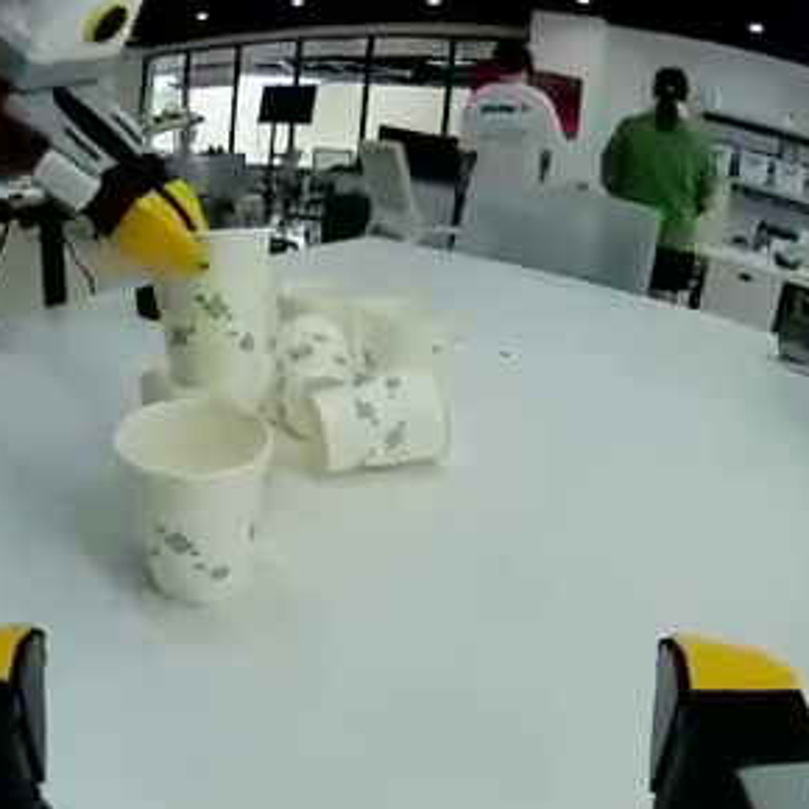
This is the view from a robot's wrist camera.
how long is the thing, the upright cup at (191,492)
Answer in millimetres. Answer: It's about 97 mm long.
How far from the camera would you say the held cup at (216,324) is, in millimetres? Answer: The held cup at (216,324) sits about 304 mm away.
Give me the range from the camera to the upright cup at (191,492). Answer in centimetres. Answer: 23.2 cm or so.
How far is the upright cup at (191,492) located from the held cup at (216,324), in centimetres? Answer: Looks like 10.3 cm.
